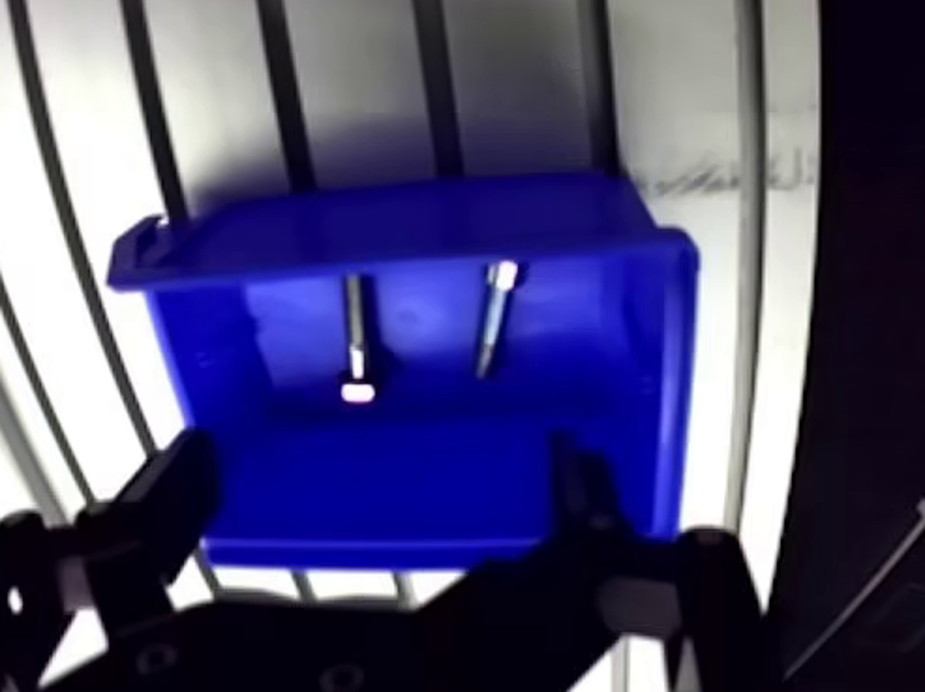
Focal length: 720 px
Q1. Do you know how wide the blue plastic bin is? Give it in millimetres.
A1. 117 mm.

